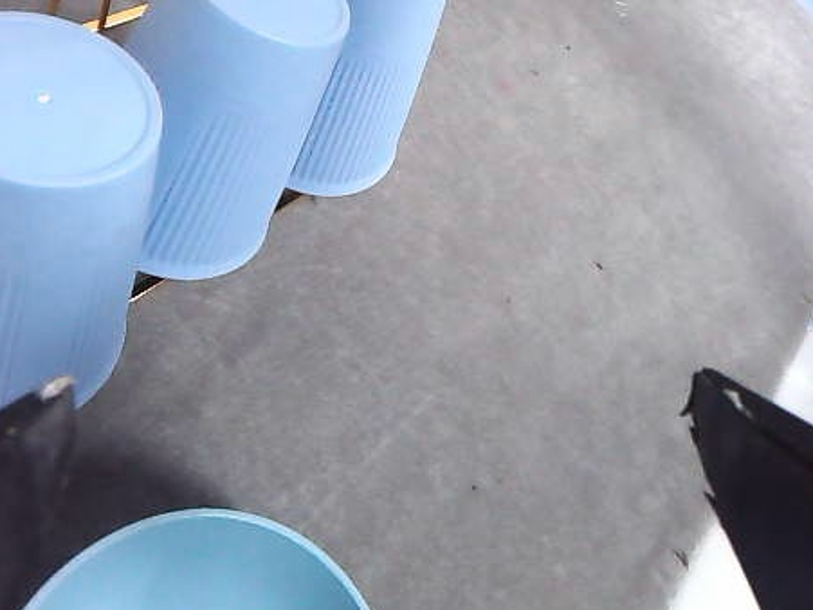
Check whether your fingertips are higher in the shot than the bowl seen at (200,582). Yes.
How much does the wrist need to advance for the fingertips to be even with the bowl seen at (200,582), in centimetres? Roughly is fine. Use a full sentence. The forward offset of the bowl seen at (200,582) from the gripper's fingertips along the gripper's pointing direction is 11 centimetres.
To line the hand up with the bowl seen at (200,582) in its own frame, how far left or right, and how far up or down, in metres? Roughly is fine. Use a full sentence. To line the gripper up with the bowl seen at (200,582) in its own frame, it should move 0.06 metres left and 0.14 metres down.
